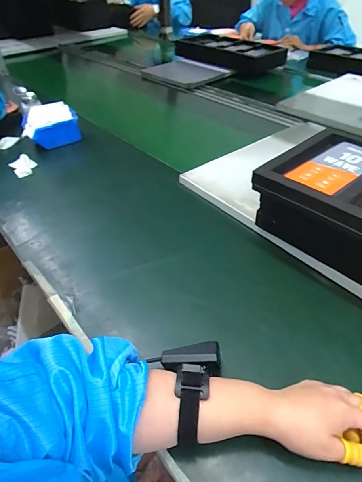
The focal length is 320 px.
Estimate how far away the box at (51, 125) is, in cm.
88.5
